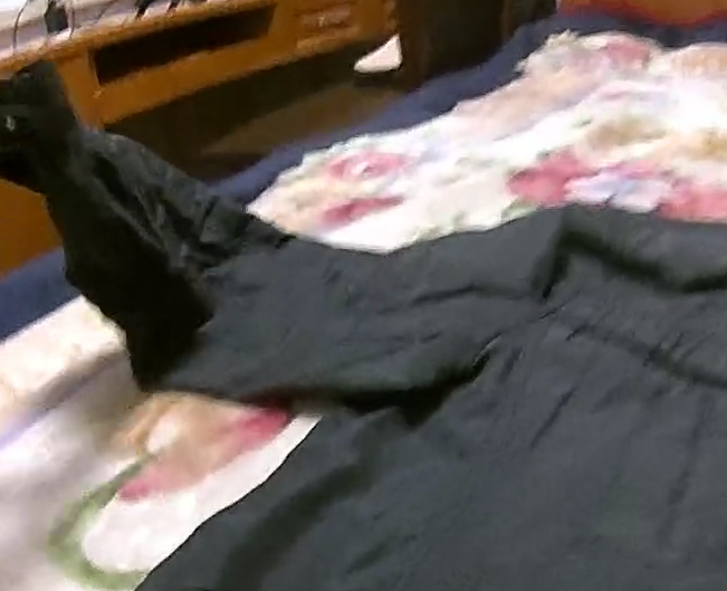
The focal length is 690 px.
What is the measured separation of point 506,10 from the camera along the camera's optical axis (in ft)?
4.836

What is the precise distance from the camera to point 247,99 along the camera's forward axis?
1.593 meters

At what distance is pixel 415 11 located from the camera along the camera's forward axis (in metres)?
1.226

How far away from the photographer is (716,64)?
1.073 metres

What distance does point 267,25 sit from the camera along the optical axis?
1586mm

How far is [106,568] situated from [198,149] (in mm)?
1297

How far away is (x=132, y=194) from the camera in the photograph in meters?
0.359

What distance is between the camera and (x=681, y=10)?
60.39 inches

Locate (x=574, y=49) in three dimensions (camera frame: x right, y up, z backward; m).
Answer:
(0.379, 0.476, -1.252)

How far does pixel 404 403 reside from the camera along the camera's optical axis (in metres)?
0.380

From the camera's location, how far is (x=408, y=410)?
37.7 cm

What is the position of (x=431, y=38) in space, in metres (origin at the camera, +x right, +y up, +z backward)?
(0.112, 0.484, -1.274)

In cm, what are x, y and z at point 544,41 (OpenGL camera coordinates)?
(35.3, 53.6, -138.1)
